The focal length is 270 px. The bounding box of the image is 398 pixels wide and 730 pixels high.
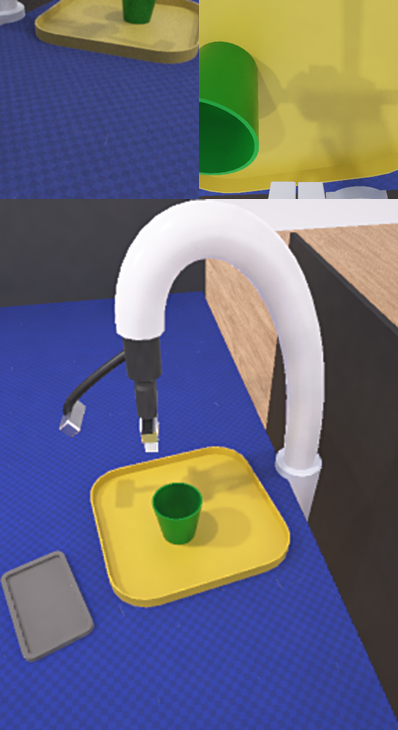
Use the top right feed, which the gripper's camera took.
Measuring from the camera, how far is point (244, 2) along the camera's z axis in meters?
0.20

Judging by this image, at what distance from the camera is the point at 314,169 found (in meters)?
0.34

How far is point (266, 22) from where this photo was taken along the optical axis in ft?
0.69

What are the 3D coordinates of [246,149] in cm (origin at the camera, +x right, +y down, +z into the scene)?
(-3.9, 3.8, 20.6)

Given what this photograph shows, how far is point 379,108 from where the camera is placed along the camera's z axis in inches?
10.67

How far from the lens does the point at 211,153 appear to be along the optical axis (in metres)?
0.22

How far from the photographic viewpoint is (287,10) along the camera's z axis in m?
0.20

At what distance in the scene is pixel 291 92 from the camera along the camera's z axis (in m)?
0.26

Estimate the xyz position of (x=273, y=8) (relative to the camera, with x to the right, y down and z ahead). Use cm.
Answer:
(-1.9, -6.9, 20.2)

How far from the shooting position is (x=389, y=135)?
298mm

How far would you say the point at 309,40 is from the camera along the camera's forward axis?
22.0 centimetres
